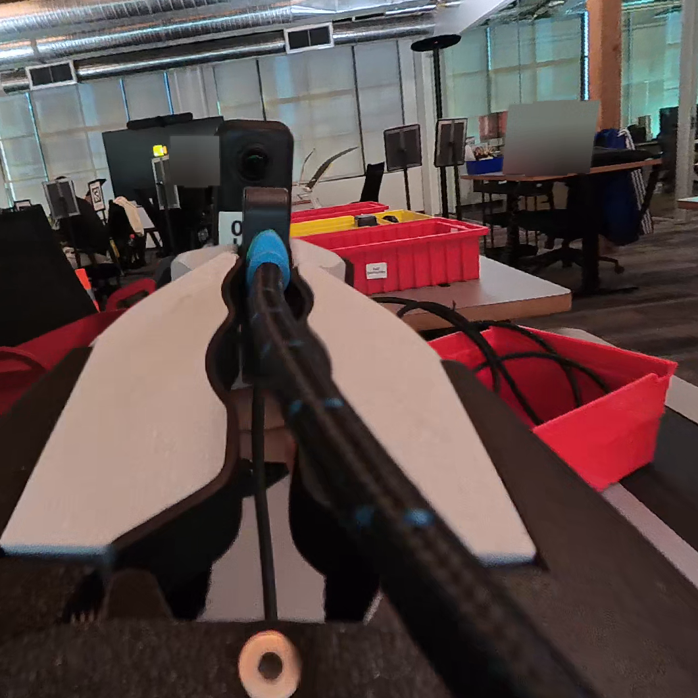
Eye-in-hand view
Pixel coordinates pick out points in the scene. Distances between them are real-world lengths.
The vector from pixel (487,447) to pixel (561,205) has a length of one hundred seventy-six inches.
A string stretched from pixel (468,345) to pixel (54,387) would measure twenty-five inches.
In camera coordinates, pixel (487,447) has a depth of three inches.
